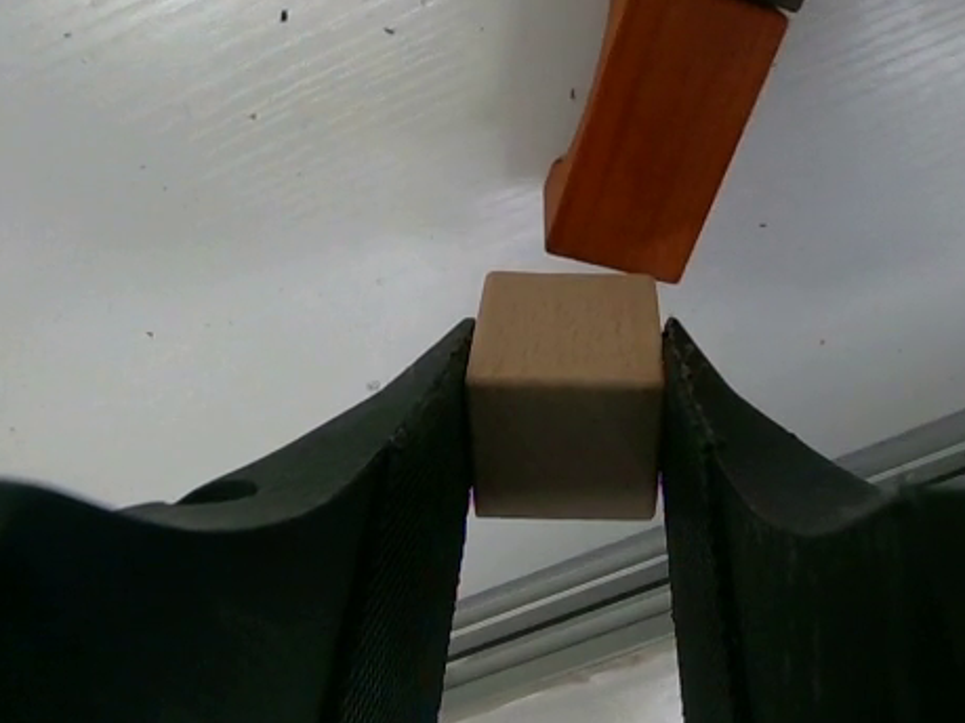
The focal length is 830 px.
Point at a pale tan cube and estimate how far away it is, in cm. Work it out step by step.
Location: (566, 347)
Opposite edges: (565, 276), (565, 518)
Size in the image = 518 - 276 = 242 px
Physical size: about 4.2 cm
Distance = focal length * physical size / size in the image = 830 * 4.2 / 242 = 14.4 cm
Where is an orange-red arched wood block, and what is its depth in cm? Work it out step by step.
Location: (688, 53)
Opposite edges: (590, 99), (734, 147)
Size in the image = sqrt((734 - 590)^2 + (147 - 99)^2) = 152 px
Physical size: about 2.9 cm
Distance = focal length * physical size / size in the image = 830 * 2.9 / 152 = 15.8 cm
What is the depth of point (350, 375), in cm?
21.5
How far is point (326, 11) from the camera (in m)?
0.171
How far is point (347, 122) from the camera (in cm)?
18.3
